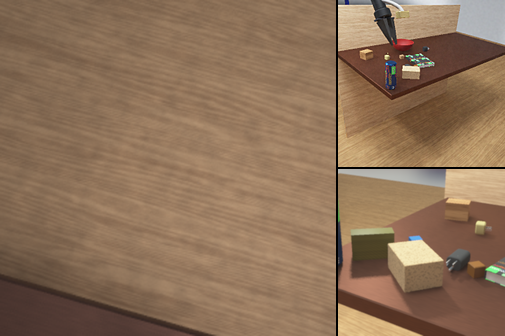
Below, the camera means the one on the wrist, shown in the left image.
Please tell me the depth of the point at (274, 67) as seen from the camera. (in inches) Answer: about 52.1 inches
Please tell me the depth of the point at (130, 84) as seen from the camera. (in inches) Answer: about 53.7 inches
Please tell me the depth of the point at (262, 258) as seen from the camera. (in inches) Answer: about 43.8 inches
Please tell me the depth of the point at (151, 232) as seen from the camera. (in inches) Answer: about 46.6 inches
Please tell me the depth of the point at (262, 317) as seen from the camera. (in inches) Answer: about 41.6 inches
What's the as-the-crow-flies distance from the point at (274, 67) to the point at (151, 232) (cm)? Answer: about 73.5 centimeters
